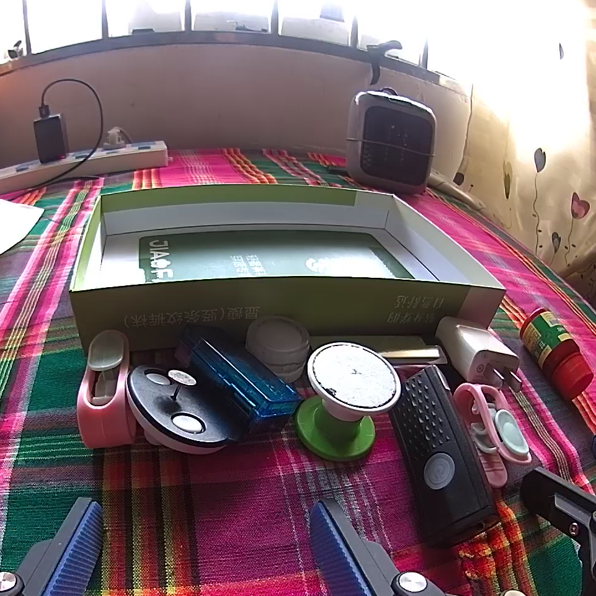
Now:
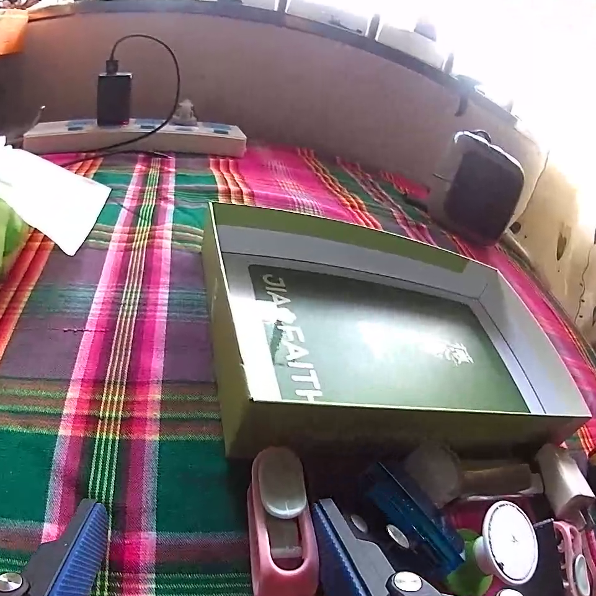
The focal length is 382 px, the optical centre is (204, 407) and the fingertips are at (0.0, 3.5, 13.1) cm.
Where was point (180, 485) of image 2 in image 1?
[50, 379]
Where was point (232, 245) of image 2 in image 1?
[125, 226]
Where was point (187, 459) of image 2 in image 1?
[59, 363]
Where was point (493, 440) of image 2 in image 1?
[372, 316]
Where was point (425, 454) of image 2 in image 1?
[261, 325]
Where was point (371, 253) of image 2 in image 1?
[260, 205]
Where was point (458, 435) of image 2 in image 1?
[316, 312]
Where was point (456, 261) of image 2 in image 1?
[348, 194]
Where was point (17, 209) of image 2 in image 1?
out of view
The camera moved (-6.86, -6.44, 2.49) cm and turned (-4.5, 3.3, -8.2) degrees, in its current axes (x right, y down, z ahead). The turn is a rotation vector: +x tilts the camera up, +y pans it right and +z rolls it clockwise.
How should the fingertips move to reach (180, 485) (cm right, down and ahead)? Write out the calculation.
Match in image 1: (50, 379)
Lens distortion: small
Corrected for the turn = (50, 379) rotated by (4.5, -3.3, 8.2) degrees = (30, 323)
Shift in y = 323 − 485 = -162 px
Pixels from centre = 323 − 407 = -84 px
Depth = (focal length × move down − pixels from centre × move ahead) ÷ shift = (382 × (-6.44) − (-84) × 2.49) ÷ (-162) = (-2460.08 − (-209.16)) ÷ (-162) = -2250.92 ÷ (-162) = 13.9 cm
Right of the camera = (x − centre x) × depth ÷ focal length = (180 − 204) × 13.9 ÷ 382 = -0.9 cm
Down from the camera = (y − centre y) × depth ÷ focal length = (485 − 407) × 13.9 ÷ 382 = 2.8 cm
Offset = (right, down, depth) − fingertips = (-0.9, 2.8, 13.9) − (0.0, 3.5, 13.1) = (-0.9, -0.7, 0.8) cm
Between the fingers? maybe
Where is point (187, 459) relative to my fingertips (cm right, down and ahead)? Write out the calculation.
Match in image 1: (59, 363)
Lens distortion: small
Corrected for the turn = (59, 363) rotated by (4.5, -3.3, 8.2) degrees = (41, 308)
Shift in y = 308 − 459 = -151 px
Pixels from centre = 308 − 407 = -99 px
Depth = (focal length × move down − pixels from centre × move ahead) ÷ shift = (382 × (-6.44) − (-99) × 2.49) ÷ (-151) = (-2460.08 − (-246.51)) ÷ (-151) = -2213.57 ÷ (-151) = 14.7 cm
Right of the camera = (x − centre x) × depth ÷ focal length = (187 − 204) × 14.7 ÷ 382 = -0.7 cm
Down from the camera = (y − centre y) × depth ÷ focal length = (459 − 407) × 14.7 ÷ 382 = 2.0 cm
Offset = (right, down, depth) − fingertips = (-0.7, 2.0, 14.7) − (0.0, 3.5, 13.1) = (-0.7, -1.5, 1.6) cm
Between the fingers? no
